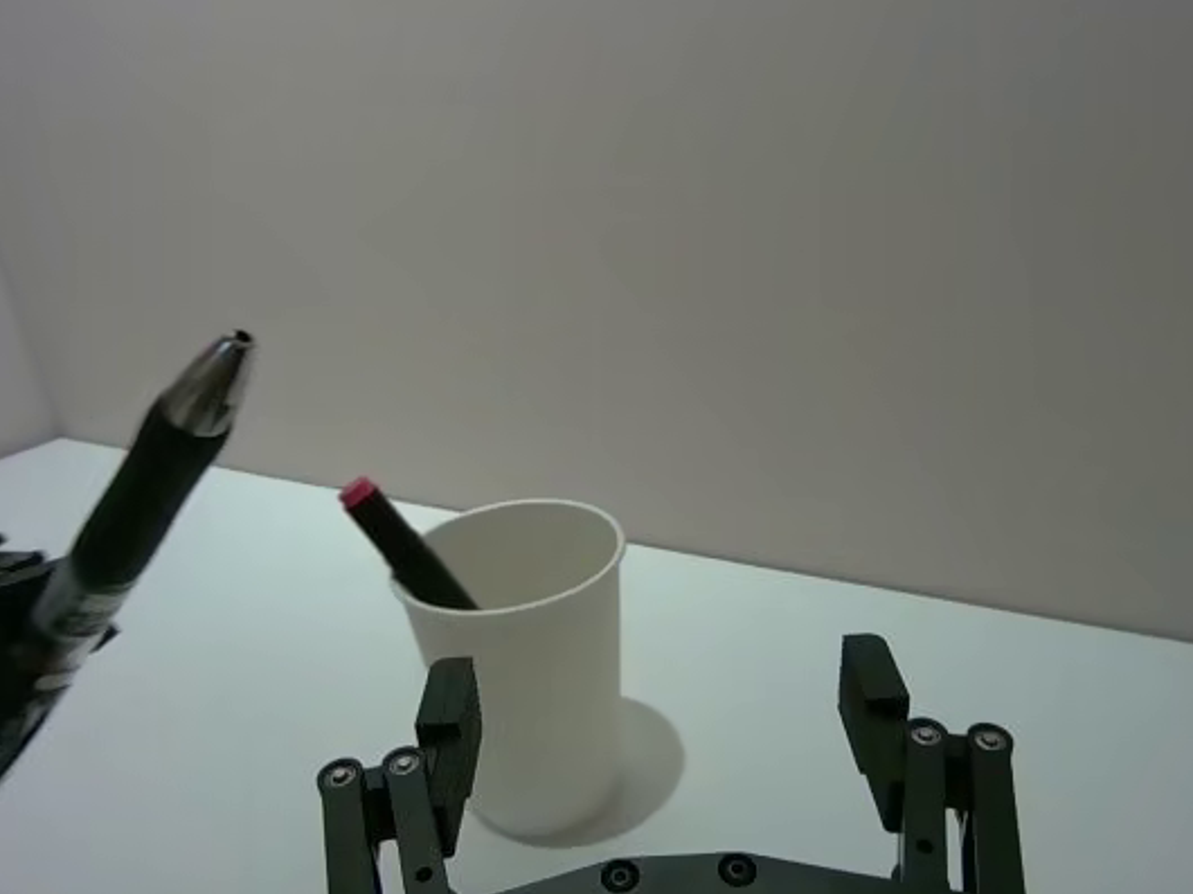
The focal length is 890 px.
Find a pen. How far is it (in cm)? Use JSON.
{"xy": [185, 426], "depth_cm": 12.3}
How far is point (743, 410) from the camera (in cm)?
50.3
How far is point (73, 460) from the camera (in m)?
0.760
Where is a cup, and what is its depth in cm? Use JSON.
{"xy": [536, 561], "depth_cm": 38.1}
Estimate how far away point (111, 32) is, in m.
0.612
